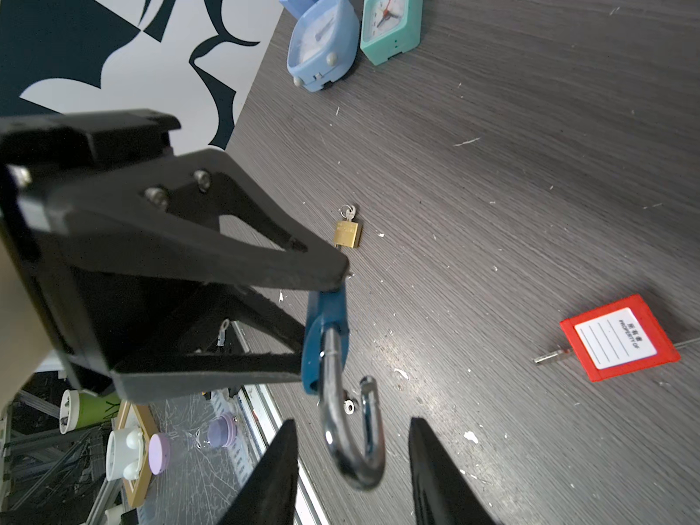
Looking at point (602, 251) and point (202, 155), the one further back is point (602, 251).
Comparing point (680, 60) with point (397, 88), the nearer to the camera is point (680, 60).
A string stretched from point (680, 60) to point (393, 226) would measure 22.7 centimeters.
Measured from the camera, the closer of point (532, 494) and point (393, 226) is point (532, 494).
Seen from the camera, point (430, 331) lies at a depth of 27.3 centimeters.
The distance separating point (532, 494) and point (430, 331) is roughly 13.0 centimeters.
